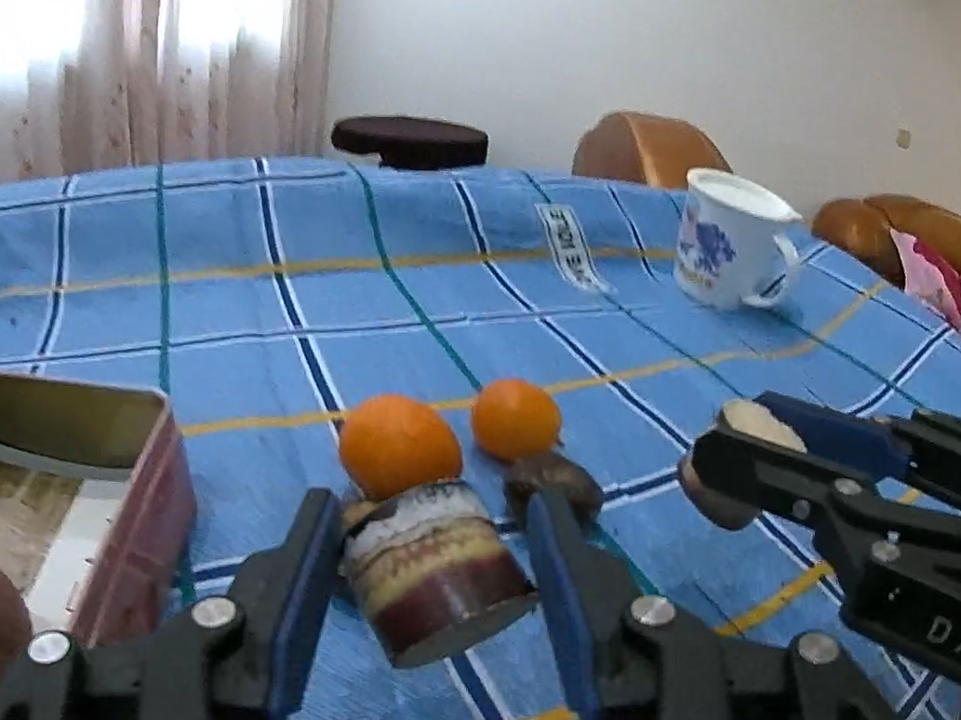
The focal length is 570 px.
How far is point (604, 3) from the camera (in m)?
2.04
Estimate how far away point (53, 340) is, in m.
0.28
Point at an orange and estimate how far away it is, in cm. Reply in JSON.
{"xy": [395, 444], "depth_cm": 19.4}
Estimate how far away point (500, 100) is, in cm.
233.8
